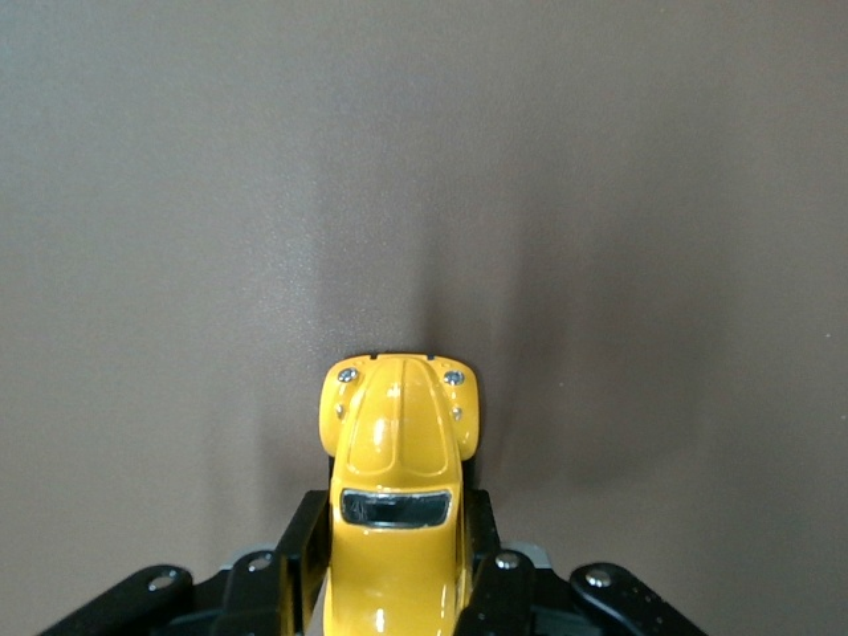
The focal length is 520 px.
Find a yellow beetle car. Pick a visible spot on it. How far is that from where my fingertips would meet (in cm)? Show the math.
Where the fingertips would meet: at (395, 517), depth ~ 16.4 cm
Yellow beetle car: at (399, 420), depth ~ 14.5 cm
Ahead = object depth - fingertip depth = 14.5 - 16.4 = -1.9 cm
Right of the fingertips ~ 0.2 cm
Down from the fingertips ~ -3.5 cm
Distance = sqrt(ahead**2 + right**2 + down**2) = sqrt((-1.9)**2 + 0.2**2 + (-3.5)**2) = 4.0 cm
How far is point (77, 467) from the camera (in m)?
0.17
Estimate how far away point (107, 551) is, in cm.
17.3
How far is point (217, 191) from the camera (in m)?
0.16
